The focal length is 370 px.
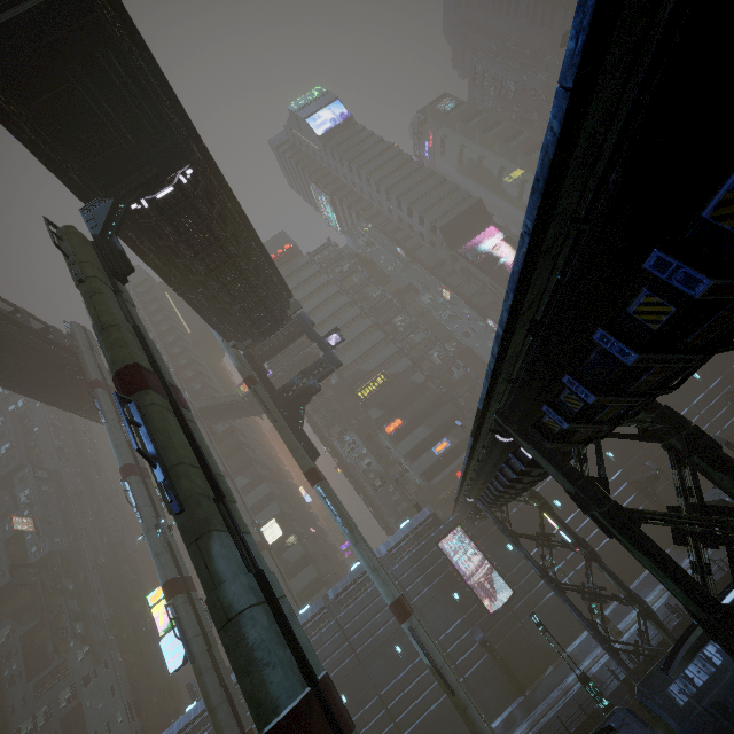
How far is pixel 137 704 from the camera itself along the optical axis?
45.0 meters

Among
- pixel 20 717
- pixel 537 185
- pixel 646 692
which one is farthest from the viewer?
pixel 20 717

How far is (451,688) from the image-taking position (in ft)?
58.5

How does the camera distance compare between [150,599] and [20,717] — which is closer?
[150,599]

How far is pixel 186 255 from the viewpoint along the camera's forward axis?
1886cm

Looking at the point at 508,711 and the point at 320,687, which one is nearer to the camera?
the point at 320,687

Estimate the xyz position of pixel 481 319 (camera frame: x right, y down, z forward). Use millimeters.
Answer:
(17228, -7185, 55406)

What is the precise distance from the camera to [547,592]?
2919 cm

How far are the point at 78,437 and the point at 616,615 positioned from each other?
83.3 meters

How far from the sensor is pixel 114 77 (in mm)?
13469

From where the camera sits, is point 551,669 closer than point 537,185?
No

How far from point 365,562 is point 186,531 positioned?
15.7 metres

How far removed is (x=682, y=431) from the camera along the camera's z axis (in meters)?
8.20

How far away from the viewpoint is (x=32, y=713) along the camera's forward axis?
44562 millimetres

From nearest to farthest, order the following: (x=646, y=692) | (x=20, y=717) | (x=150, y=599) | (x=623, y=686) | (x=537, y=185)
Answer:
(x=537, y=185) → (x=646, y=692) → (x=623, y=686) → (x=150, y=599) → (x=20, y=717)

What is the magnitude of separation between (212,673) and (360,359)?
38040 millimetres

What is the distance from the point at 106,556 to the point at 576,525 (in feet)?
218

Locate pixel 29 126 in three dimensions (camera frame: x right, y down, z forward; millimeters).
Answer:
(-12209, -8685, 13266)

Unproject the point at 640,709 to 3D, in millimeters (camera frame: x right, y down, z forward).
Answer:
(12845, 16076, 17234)

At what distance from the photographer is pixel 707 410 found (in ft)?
108

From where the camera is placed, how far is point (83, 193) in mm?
15867

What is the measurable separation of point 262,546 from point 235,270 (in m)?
29.1

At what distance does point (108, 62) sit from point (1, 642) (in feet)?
235
